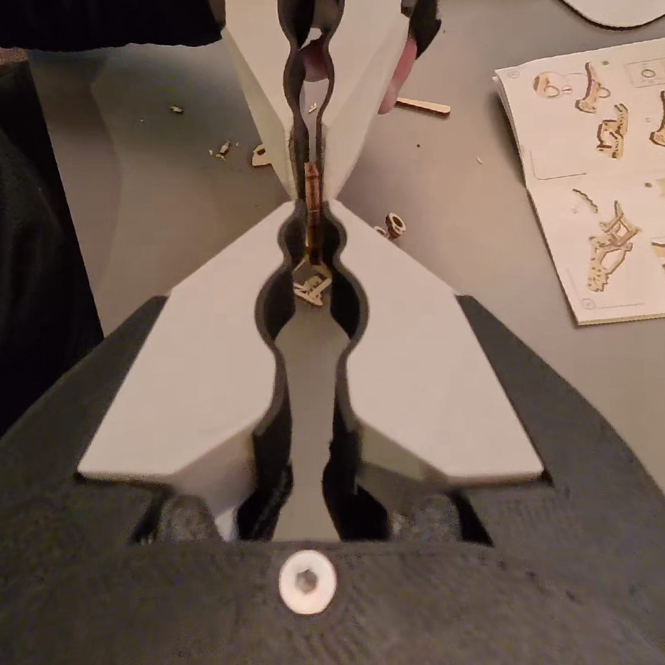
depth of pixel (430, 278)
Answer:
I'd estimate 100 millimetres.
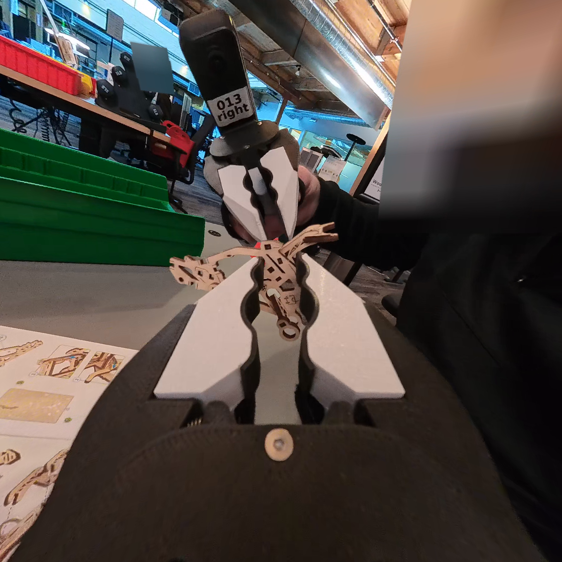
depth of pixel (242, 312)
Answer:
I'd estimate 90 millimetres.
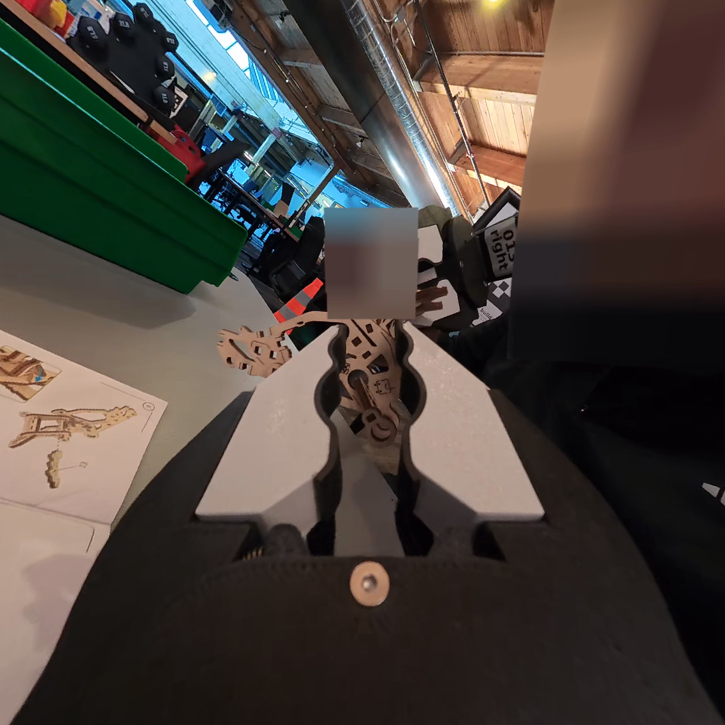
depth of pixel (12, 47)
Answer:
I'd estimate 319 millimetres.
